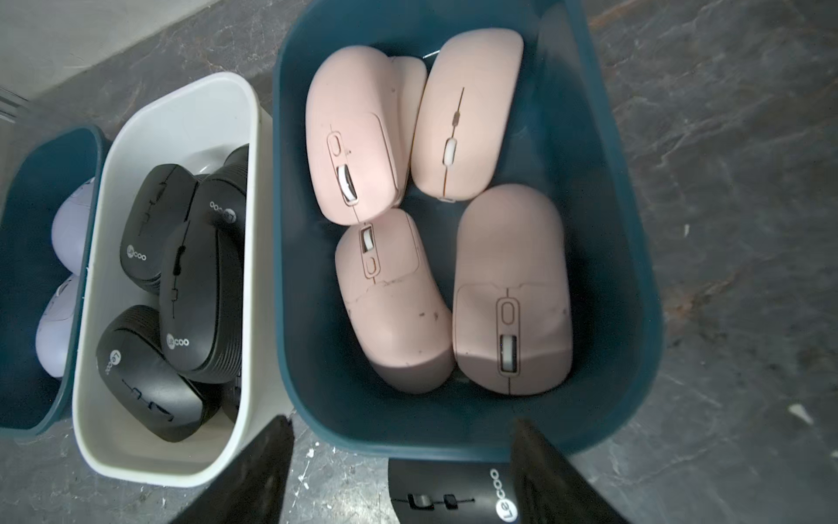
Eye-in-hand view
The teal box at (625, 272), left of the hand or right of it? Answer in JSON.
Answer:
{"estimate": "right"}
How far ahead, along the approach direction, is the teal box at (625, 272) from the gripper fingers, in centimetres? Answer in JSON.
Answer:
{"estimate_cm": 3.4}
